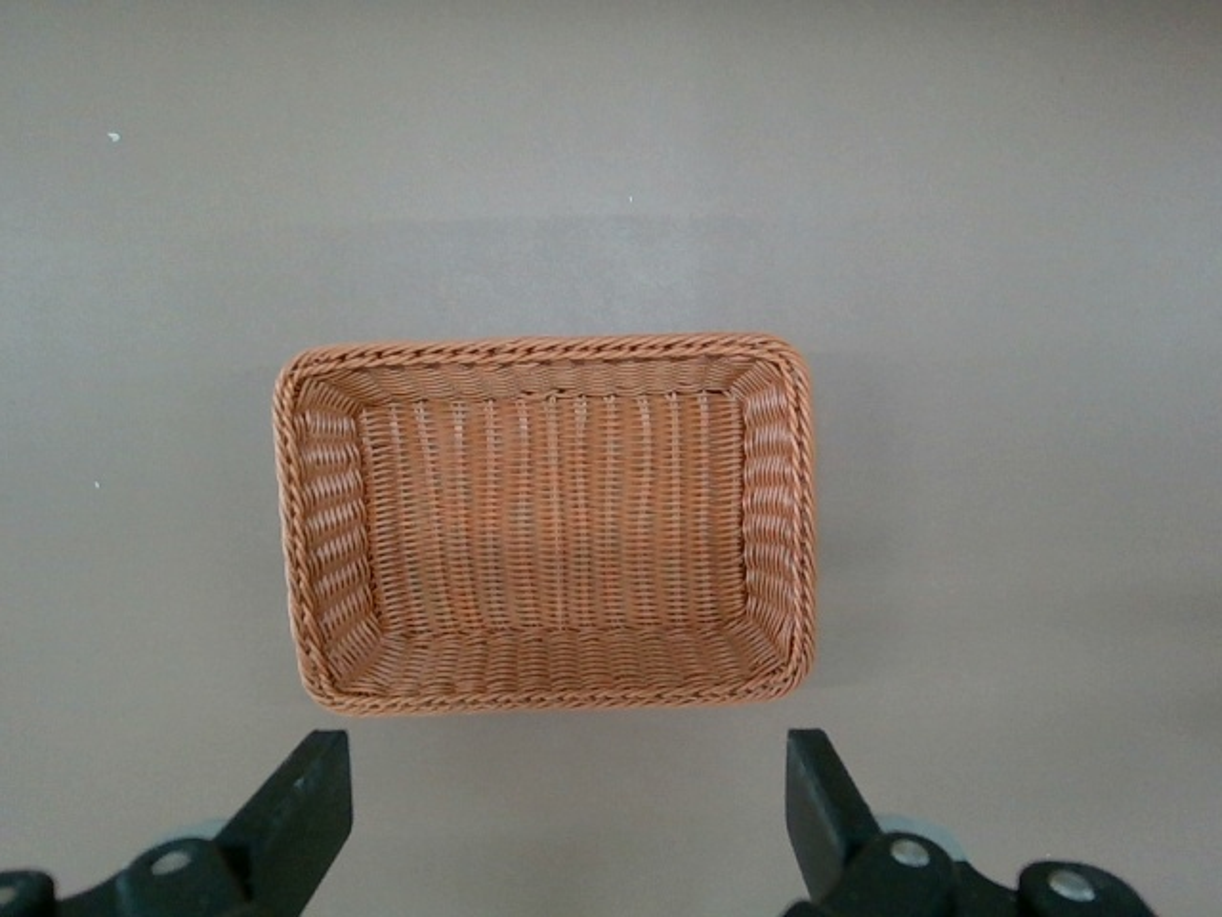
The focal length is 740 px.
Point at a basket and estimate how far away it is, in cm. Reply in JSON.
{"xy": [531, 520], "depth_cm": 53.4}
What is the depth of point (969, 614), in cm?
55.2
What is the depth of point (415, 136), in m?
0.51
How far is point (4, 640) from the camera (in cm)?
54.0
